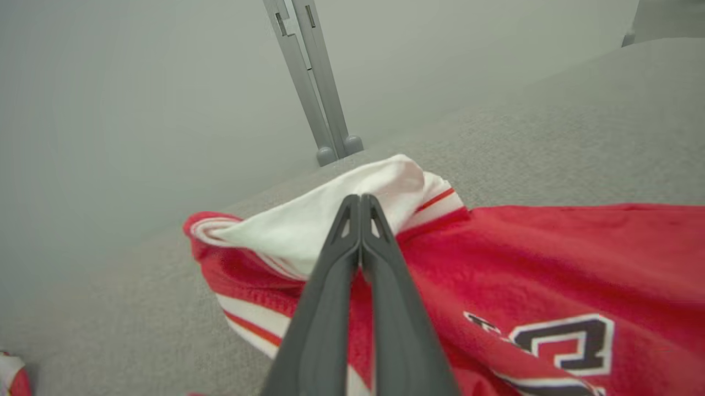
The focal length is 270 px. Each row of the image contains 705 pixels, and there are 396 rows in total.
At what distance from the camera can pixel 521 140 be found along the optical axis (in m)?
0.246

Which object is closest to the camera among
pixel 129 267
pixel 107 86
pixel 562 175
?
pixel 562 175

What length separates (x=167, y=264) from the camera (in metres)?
0.229

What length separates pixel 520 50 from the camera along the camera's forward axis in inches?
25.24

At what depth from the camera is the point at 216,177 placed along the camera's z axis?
0.561m

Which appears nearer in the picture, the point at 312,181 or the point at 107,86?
the point at 312,181

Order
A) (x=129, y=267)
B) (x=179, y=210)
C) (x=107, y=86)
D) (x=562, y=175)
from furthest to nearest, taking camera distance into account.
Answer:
(x=179, y=210) > (x=107, y=86) > (x=129, y=267) > (x=562, y=175)

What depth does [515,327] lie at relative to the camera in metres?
0.121

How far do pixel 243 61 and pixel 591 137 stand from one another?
501 mm

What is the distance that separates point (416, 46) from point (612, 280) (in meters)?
0.555

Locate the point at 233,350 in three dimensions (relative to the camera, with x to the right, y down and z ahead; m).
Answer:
(-0.068, 0.093, 0.152)

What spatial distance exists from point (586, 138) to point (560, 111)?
0.063 m

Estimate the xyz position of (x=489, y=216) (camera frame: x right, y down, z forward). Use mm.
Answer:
(89, 18, 173)

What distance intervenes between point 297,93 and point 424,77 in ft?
0.938

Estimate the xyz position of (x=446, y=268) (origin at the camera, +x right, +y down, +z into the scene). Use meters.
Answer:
(0.055, 0.045, 0.154)

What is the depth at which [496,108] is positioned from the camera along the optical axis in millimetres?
317

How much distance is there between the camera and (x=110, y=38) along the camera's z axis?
39.2cm

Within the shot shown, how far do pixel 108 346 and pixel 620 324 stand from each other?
0.295 meters

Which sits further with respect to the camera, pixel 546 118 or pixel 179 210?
pixel 179 210

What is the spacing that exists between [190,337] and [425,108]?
62.0 centimetres

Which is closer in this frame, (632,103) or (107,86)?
(632,103)

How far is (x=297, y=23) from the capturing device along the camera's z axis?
1.533 feet

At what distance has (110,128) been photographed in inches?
17.80
